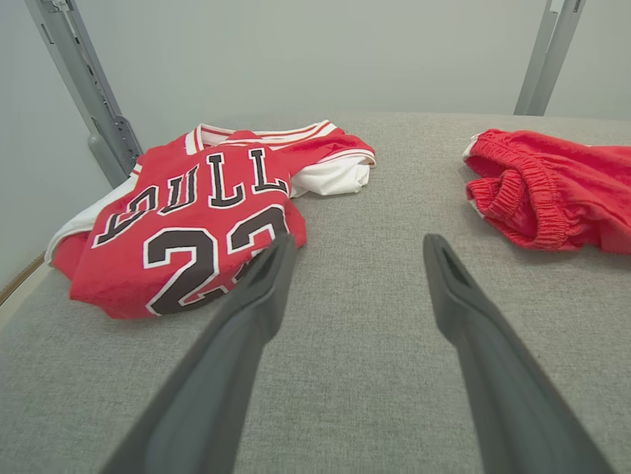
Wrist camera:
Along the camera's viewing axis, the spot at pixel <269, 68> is 719mm out.
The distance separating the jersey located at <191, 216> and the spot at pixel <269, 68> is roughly 624mm.
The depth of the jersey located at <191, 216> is 215mm.
